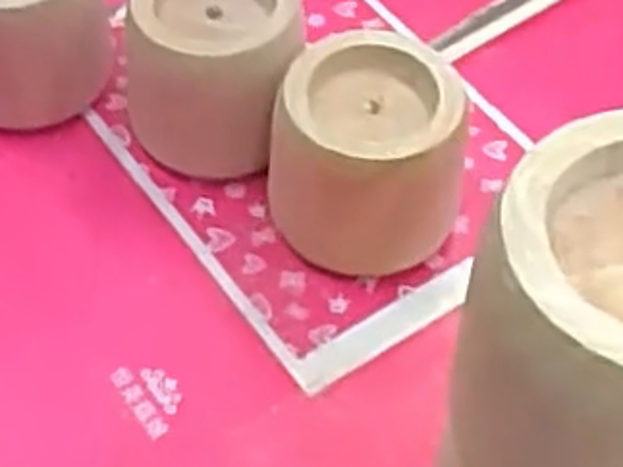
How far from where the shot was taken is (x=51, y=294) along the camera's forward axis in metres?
0.85

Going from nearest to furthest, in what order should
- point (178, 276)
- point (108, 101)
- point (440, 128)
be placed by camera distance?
point (440, 128)
point (178, 276)
point (108, 101)

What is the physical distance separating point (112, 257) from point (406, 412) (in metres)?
0.24

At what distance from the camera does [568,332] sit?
0.38m

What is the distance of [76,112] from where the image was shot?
89.7cm

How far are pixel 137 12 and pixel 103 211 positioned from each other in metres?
0.15

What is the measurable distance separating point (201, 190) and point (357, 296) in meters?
0.15

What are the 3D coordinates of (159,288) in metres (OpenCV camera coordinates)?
(-0.110, 0.040, 0.858)

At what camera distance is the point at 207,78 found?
0.86m

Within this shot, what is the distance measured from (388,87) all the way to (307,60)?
0.06 m

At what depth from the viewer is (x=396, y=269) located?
84.8 centimetres

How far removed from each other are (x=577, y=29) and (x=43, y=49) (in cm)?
48.4

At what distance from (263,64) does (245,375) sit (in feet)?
0.71

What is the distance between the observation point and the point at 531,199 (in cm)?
41.6

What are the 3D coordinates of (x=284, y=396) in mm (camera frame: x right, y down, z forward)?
(-18, 109, 801)

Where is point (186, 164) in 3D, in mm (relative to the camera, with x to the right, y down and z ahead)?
(-96, -52, 907)

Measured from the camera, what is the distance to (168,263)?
0.87 m

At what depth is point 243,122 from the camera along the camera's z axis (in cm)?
87.1

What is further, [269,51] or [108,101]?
[108,101]

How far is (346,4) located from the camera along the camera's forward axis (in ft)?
3.41

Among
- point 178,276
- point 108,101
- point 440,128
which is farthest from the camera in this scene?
point 108,101

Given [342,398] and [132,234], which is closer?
[342,398]
